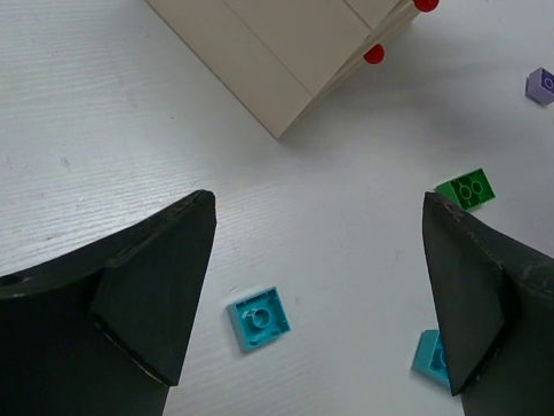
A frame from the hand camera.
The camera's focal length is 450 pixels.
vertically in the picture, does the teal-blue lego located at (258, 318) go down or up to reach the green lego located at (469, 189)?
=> Up.
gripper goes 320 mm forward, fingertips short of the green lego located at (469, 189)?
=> No.
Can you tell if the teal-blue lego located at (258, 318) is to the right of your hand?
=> No.
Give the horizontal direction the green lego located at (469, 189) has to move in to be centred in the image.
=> Left.
